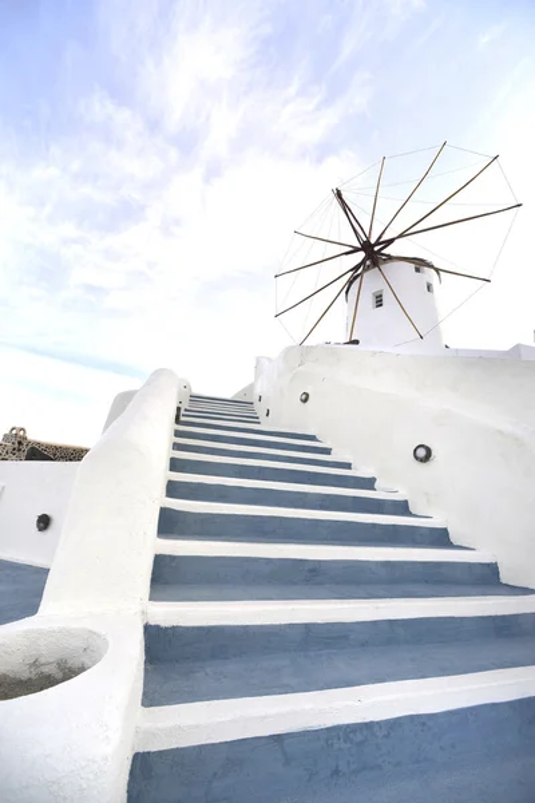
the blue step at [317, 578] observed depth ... 8 feet
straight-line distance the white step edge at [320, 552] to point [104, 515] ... 4 feet
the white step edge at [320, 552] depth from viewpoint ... 8 feet
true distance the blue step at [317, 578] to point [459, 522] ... 5 feet
